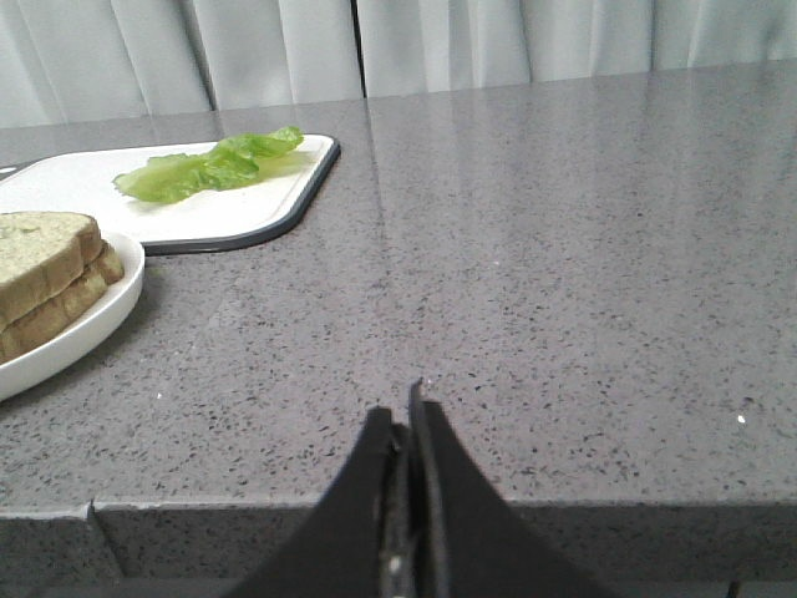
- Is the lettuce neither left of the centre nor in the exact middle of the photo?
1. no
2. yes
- 1.
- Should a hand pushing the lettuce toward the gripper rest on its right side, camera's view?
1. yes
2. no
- 2.
